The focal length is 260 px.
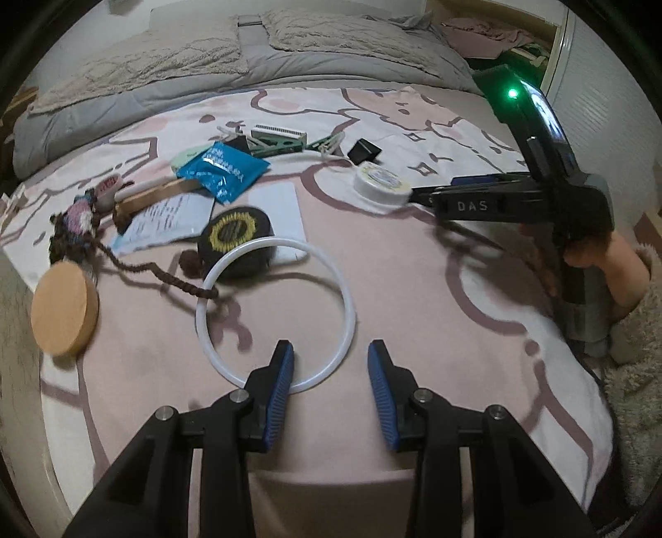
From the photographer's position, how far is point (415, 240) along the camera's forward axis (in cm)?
17.0

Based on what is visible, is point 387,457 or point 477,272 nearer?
point 387,457

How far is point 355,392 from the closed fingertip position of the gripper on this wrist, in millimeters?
30

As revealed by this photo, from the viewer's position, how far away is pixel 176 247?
0.155 meters

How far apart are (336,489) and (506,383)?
4.15 inches

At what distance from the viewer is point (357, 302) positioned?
139mm

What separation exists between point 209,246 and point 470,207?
0.161 metres

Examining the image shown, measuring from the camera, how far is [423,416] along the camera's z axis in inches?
2.73

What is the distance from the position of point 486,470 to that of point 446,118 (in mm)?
548

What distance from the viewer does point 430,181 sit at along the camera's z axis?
0.229 m

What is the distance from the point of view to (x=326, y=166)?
0.738ft

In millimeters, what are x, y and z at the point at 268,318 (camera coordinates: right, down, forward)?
(-31, 19, 129)

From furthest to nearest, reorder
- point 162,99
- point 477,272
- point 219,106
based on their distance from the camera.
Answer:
1. point 162,99
2. point 219,106
3. point 477,272

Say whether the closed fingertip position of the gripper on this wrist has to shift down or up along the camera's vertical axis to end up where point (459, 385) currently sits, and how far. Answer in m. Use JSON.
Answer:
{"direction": "down", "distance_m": 0.018}

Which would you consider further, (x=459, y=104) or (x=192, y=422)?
(x=459, y=104)

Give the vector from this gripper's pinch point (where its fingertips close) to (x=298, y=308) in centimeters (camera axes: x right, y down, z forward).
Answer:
(-1.5, -2.1, 0.4)

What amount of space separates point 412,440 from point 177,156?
0.295 metres

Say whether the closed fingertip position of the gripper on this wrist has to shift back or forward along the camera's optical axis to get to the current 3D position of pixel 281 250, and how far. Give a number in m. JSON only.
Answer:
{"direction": "forward", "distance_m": 0.027}

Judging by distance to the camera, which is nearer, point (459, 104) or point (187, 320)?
point (187, 320)

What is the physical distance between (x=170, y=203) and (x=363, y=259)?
0.166 meters

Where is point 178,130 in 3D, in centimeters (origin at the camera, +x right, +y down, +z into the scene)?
(-21.9, -22.3, 27.2)

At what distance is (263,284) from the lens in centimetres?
14.2

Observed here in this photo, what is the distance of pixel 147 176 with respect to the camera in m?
0.210

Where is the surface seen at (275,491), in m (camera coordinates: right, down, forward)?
(-0.023, 0.089, 0.079)

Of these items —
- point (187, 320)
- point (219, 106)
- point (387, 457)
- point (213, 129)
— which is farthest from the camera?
point (219, 106)

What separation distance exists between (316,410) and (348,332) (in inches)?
1.64

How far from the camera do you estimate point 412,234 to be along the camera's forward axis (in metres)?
0.173
